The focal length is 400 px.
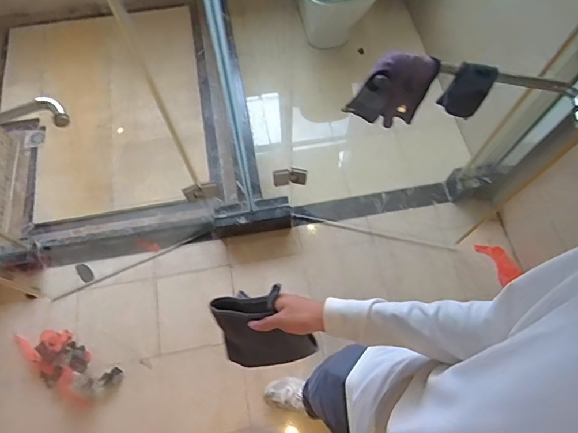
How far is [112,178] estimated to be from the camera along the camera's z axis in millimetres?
1594

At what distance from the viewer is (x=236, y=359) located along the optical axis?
0.635 m

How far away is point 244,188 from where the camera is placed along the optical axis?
1476 mm

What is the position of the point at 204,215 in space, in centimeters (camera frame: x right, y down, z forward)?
(-31.7, -0.3, 151.8)

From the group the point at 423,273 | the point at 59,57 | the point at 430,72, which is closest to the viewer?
the point at 430,72

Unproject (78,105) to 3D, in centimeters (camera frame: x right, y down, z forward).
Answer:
(-91.3, -48.0, 174.6)

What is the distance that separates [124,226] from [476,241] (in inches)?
52.32

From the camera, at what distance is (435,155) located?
1498 mm

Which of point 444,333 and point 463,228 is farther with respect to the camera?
point 463,228

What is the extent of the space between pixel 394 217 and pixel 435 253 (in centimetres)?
19.6

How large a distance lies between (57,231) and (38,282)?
0.196 meters

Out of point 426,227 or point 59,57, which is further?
point 59,57

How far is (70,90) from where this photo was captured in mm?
1775

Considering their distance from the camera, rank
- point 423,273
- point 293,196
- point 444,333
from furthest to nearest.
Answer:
point 293,196 > point 423,273 > point 444,333

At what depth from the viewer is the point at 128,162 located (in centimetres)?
160.4

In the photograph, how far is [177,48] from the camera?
69.52 inches

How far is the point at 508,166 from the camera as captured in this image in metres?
1.449

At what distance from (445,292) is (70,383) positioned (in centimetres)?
131.2

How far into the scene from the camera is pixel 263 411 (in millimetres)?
1349

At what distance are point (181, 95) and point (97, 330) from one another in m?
1.031

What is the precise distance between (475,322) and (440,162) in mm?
1164

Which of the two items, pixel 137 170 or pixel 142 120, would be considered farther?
pixel 142 120

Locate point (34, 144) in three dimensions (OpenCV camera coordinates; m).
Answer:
(-1.055, -0.298, 1.674)
